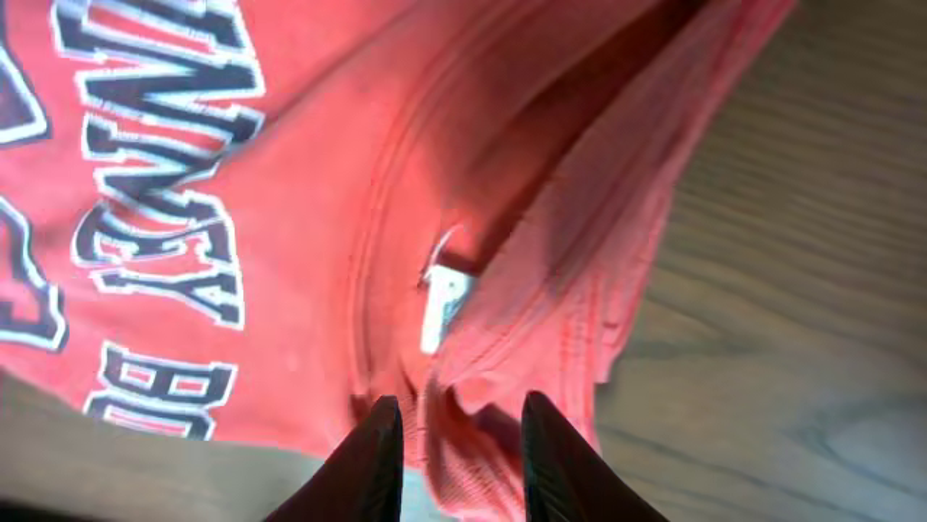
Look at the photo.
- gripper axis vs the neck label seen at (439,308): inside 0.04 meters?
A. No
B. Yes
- B. Yes
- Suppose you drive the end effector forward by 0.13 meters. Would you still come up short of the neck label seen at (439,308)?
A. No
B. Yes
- A. No
